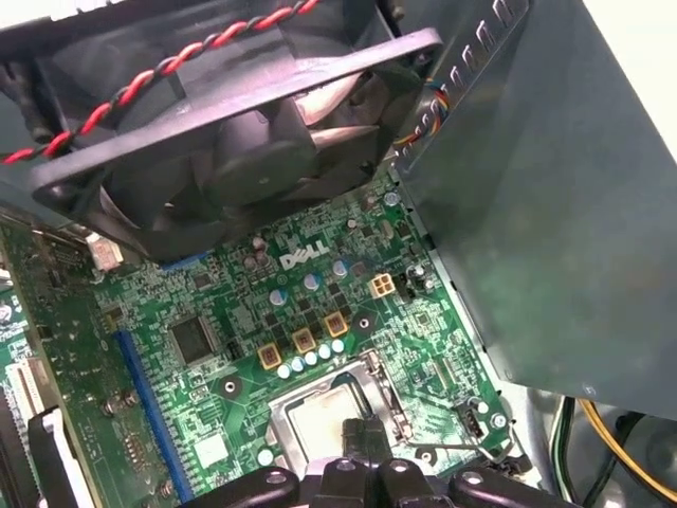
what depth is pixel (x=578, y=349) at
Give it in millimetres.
roughly 158 mm
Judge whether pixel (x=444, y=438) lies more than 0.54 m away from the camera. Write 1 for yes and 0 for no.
0
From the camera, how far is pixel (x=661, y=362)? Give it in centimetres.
roughly 12.3 cm
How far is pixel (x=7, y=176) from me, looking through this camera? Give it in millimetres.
roughly 130 mm
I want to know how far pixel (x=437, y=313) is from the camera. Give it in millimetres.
roughly 228 mm
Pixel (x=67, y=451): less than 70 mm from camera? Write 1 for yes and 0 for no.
0
